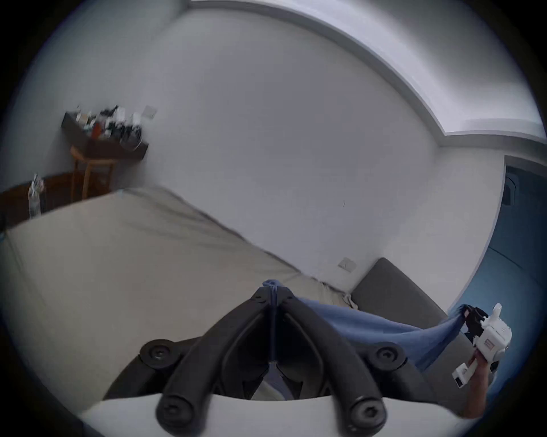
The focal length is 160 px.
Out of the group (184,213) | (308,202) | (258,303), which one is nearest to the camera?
(258,303)

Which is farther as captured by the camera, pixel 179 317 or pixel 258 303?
pixel 179 317

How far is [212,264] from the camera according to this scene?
30.33 inches

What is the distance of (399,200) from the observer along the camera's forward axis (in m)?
1.142

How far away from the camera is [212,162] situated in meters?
1.068

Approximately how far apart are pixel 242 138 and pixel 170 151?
23.39 inches

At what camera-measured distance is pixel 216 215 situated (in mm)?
1178

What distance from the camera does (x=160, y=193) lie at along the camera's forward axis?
99.9 cm

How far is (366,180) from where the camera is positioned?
3.619ft

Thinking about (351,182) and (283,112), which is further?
(351,182)

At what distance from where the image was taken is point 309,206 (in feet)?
3.804

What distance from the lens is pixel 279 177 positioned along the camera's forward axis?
3.621ft

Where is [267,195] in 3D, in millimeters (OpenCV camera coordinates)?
(-43, -169, 1139)

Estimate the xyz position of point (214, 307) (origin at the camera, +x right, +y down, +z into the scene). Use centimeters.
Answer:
(-23.3, 34.6, 54.5)

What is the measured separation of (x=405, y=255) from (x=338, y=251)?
2.630 feet

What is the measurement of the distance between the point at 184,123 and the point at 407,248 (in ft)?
7.492

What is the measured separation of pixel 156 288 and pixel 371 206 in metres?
1.455
